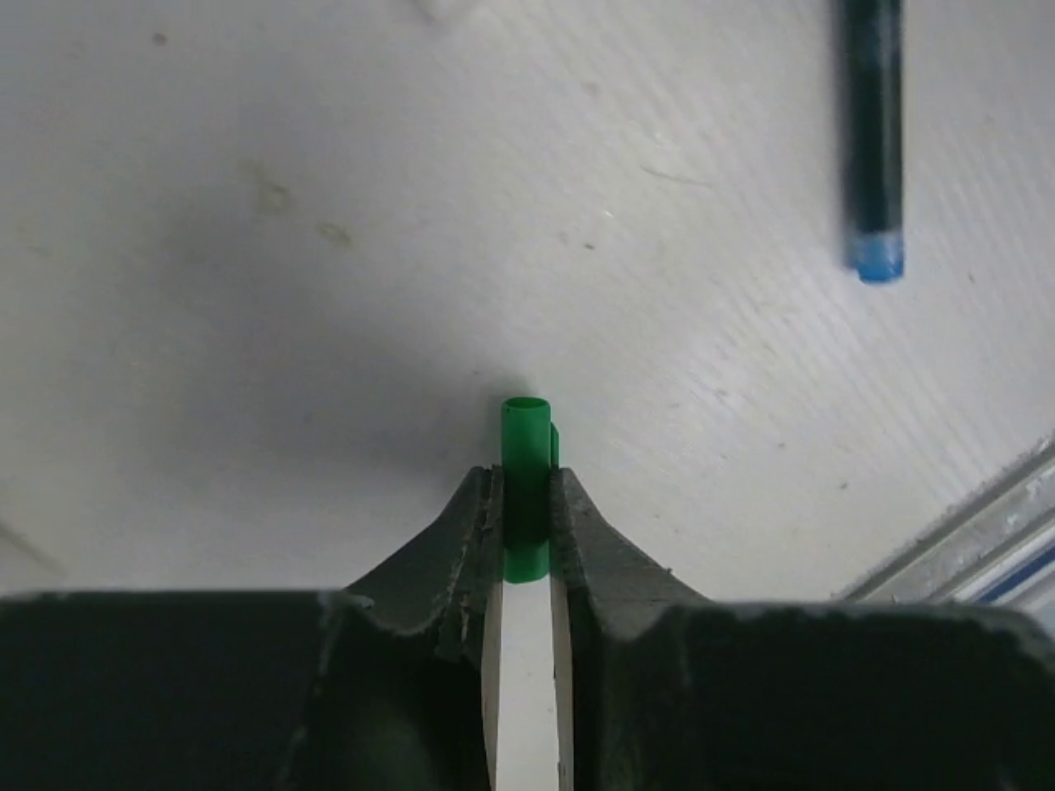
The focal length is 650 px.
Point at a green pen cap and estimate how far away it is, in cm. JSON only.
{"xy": [525, 437], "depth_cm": 14.0}
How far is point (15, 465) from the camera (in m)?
0.133
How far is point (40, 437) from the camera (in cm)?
13.1
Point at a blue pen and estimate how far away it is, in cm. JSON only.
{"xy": [872, 132], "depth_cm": 12.7}
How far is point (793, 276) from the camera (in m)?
0.146
